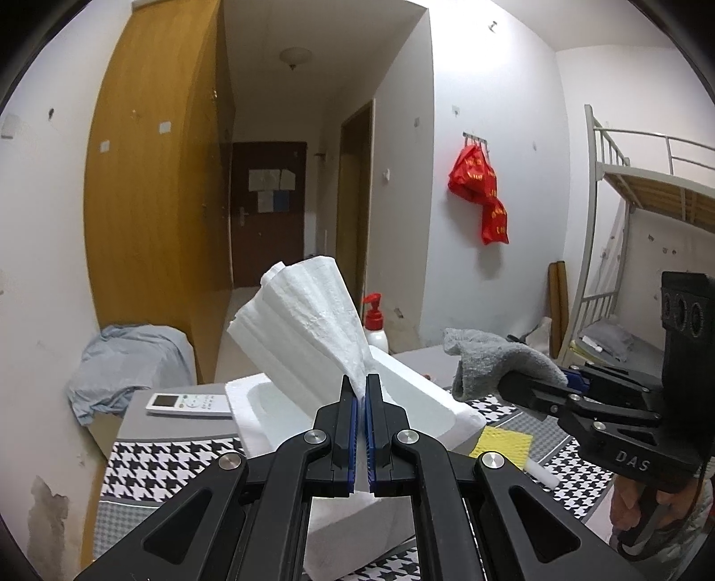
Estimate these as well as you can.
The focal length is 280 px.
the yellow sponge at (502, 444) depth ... 336 mm
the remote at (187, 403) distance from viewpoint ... 389 mm
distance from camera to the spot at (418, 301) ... 1597 mm
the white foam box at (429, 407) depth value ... 240 mm
